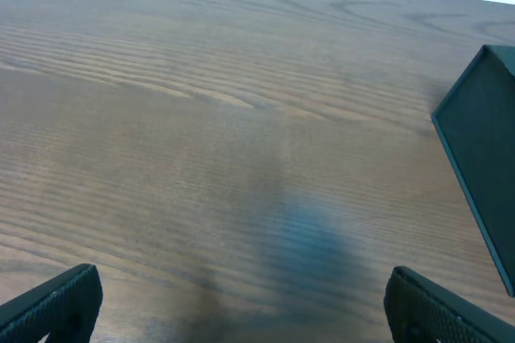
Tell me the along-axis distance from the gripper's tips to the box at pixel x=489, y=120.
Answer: 16.7 cm ahead.
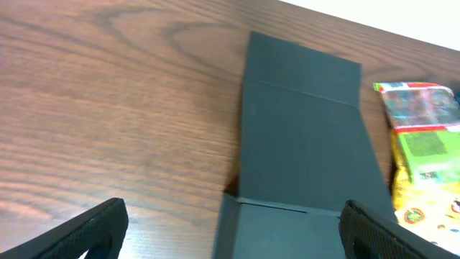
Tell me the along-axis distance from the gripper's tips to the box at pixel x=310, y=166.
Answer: 16.5 cm ahead.
